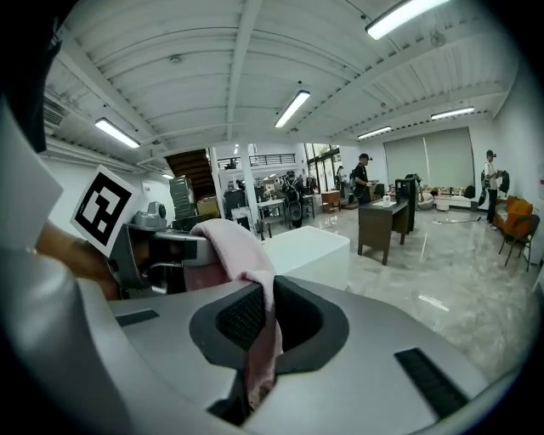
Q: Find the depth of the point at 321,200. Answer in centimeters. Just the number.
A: 463.8
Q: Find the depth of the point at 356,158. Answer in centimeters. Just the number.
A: 448.5
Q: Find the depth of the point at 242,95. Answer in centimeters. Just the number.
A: 180.4
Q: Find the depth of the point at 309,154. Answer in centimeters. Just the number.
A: 479.5
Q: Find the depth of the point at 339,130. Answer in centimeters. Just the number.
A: 365.9
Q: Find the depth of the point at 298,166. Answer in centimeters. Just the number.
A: 492.9
